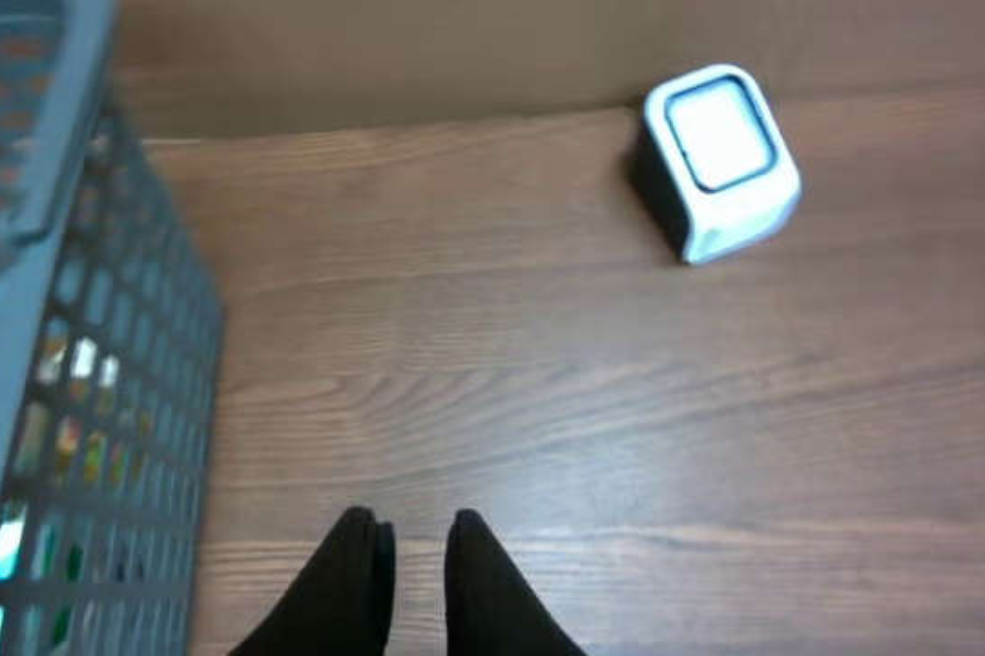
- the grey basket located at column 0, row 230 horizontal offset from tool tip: 14.4 cm to the left
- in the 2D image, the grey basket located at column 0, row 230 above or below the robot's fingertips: above
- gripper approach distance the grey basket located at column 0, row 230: 13.3 cm
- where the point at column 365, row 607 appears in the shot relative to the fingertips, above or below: below
